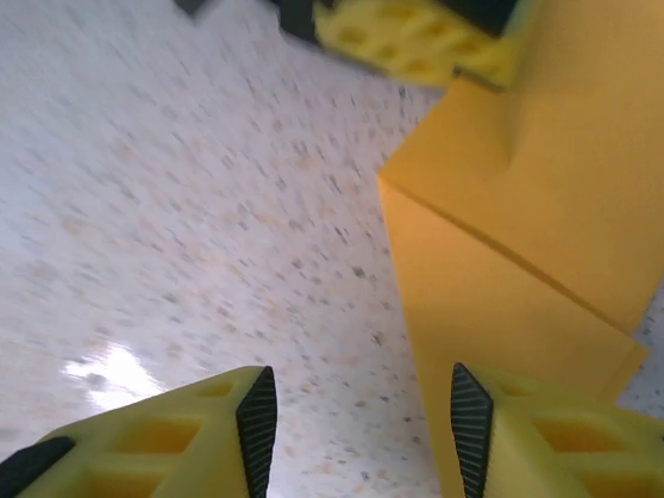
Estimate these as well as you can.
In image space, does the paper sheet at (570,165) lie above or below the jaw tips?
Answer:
In the photo, the paper sheet at (570,165) is above the jaw tips.
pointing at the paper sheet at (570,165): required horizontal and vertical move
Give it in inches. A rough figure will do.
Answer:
3 inches to the right; 1 inch up.
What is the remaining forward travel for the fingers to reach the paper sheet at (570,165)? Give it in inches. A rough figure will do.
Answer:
Approx. 3 inches.
